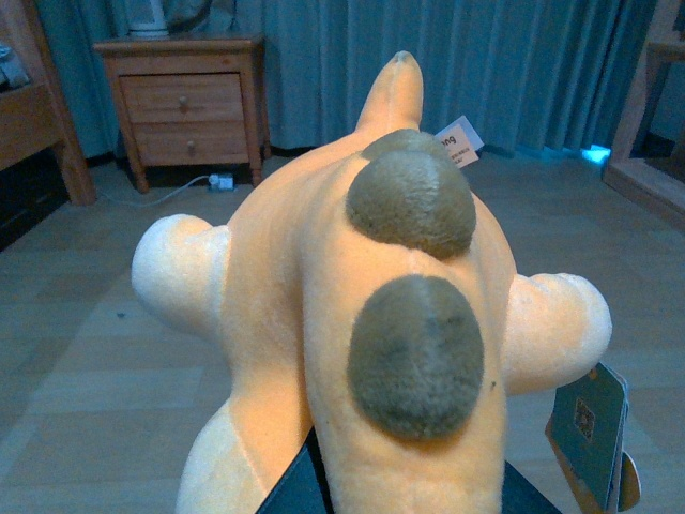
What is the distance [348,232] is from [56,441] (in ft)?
2.773

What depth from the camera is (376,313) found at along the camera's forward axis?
6.3 centimetres

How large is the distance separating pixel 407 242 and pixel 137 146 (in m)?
1.720

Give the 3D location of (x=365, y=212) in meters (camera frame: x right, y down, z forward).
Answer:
(0.004, -0.008, 0.068)

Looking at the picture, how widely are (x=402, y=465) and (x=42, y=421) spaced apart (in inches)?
35.18

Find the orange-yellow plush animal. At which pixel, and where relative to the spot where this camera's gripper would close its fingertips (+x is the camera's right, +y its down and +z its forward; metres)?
(322,322), offset (-0.011, -0.013, -0.032)

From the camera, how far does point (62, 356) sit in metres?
0.859

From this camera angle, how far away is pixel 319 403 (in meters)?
0.067

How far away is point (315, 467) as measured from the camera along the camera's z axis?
0.231ft

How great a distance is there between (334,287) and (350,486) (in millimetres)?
29

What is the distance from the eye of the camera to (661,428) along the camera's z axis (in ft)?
2.324

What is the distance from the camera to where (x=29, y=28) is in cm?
128.7

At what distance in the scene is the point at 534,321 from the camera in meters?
0.132

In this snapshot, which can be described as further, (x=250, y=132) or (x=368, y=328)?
(x=250, y=132)

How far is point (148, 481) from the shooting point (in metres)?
0.641

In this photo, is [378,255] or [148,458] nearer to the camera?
[378,255]

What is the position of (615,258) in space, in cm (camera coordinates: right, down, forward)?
(71.8, -0.8, 111.0)

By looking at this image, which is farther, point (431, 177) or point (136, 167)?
point (136, 167)
